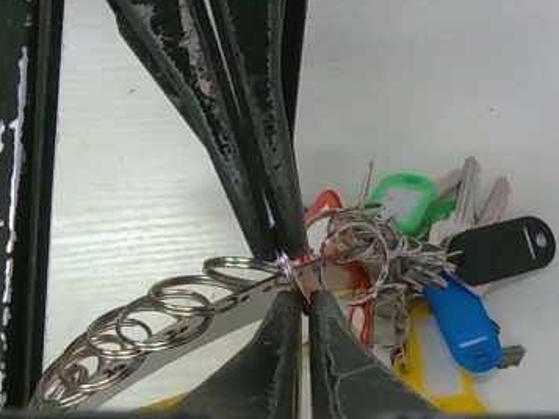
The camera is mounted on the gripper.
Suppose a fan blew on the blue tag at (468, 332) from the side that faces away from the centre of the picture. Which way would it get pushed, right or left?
left
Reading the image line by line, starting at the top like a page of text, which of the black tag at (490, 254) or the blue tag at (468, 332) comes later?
the blue tag
